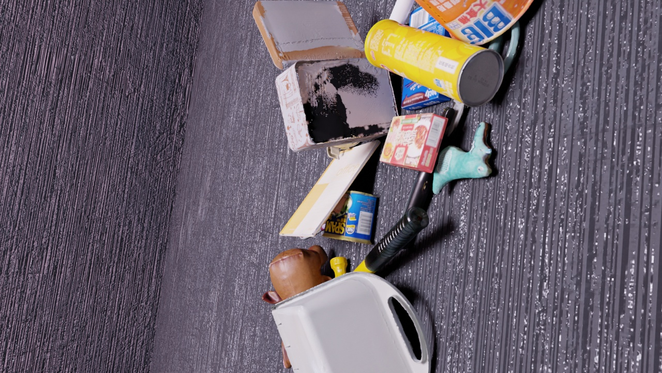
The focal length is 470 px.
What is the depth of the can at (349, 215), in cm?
82.1
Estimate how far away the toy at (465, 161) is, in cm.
60.9
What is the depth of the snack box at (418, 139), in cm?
68.5
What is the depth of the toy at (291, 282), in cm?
85.9
